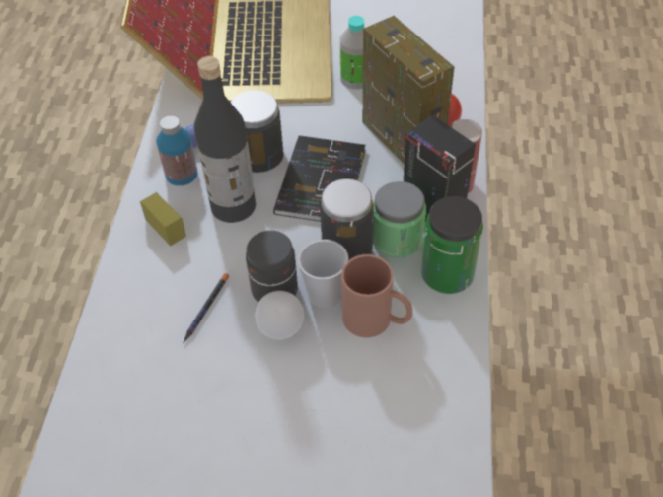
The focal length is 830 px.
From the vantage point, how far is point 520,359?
2.260m

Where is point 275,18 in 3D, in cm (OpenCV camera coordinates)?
(-11.3, -46.9, 170.3)

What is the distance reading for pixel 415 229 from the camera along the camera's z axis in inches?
50.42

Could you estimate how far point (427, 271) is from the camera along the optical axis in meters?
1.265

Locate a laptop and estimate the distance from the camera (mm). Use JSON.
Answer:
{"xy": [242, 42], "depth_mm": 1656}

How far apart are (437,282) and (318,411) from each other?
0.270 metres

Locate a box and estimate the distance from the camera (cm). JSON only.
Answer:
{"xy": [438, 161], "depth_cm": 125.1}

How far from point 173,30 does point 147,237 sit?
422 millimetres

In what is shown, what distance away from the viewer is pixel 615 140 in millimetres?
2776

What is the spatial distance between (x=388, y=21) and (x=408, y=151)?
23.6 centimetres

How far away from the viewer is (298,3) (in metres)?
1.735

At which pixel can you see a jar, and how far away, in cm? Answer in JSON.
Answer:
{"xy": [451, 245], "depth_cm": 118.6}

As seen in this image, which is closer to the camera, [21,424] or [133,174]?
[133,174]

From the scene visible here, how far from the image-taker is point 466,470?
1.106 meters

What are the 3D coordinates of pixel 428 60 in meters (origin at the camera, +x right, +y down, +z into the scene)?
(0.153, -0.295, 1.306)

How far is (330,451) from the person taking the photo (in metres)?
1.129

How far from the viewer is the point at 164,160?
1396mm

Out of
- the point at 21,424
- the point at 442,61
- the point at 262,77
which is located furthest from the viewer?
the point at 21,424

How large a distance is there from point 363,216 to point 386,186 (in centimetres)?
9.4

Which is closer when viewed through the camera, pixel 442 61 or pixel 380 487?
pixel 380 487
